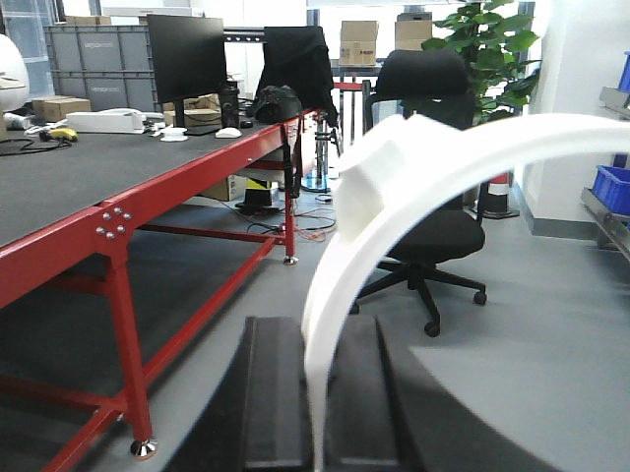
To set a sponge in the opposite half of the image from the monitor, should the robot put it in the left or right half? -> right
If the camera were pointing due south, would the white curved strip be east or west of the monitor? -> west
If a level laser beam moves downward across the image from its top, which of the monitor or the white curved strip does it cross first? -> the monitor
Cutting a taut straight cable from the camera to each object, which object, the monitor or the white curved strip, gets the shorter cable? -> the white curved strip
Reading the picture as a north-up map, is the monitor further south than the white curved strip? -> no
